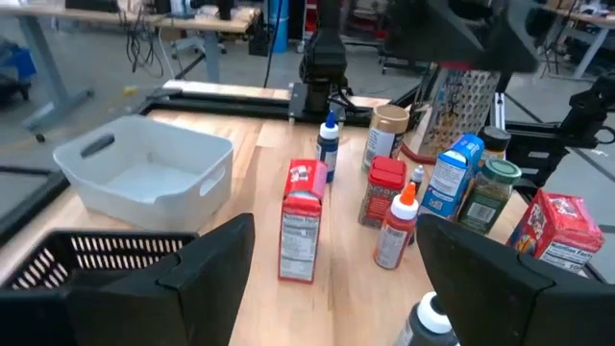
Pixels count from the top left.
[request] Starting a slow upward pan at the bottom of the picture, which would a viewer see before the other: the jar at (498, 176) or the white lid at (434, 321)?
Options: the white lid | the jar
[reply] the white lid
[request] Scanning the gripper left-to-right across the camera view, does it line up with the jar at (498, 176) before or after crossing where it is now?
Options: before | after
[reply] after
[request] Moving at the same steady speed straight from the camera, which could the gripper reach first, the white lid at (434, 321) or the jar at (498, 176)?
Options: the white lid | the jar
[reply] the white lid
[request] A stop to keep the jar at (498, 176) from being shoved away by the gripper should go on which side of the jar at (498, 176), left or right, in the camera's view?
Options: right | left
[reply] right
